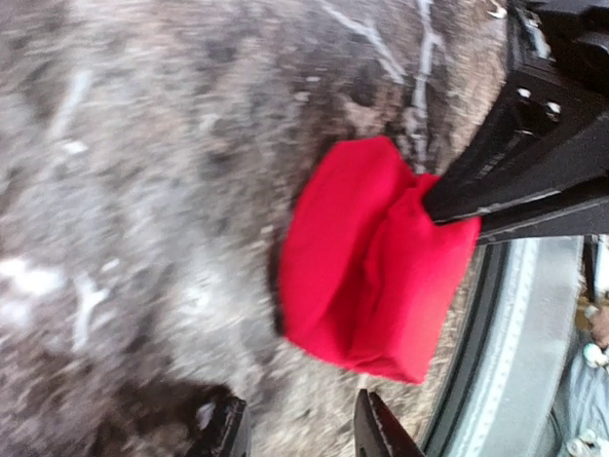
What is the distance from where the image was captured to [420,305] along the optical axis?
10.4 centimetres

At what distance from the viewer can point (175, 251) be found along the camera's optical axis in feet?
0.277

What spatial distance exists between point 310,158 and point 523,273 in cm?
23.7

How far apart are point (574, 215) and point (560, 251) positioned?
353 millimetres

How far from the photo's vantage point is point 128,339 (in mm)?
77

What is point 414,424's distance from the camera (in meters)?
0.161

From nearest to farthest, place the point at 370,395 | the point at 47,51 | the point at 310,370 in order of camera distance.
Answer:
1. the point at 47,51
2. the point at 370,395
3. the point at 310,370

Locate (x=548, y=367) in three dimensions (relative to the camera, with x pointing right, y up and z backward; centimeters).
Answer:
(33.9, -19.2, -38.2)

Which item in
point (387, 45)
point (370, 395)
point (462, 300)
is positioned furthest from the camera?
point (462, 300)

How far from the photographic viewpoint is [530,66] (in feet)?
0.384

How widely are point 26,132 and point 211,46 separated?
5.4 centimetres

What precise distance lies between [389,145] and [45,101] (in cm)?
11.0

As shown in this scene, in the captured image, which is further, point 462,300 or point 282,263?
point 462,300

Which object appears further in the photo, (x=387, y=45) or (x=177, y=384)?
(x=387, y=45)

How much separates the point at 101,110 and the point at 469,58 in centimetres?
21.6

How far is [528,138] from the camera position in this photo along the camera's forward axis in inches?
4.98

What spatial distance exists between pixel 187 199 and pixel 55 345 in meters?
0.049

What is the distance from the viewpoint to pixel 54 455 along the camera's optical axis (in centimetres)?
6.1

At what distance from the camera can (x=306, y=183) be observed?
0.110 metres

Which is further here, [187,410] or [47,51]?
[187,410]

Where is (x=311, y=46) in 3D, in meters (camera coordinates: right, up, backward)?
(0.003, 0.063, -0.111)

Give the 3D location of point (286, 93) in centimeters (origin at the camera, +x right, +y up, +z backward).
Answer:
(-0.6, 4.2, -10.5)

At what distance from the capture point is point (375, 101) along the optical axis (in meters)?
0.132
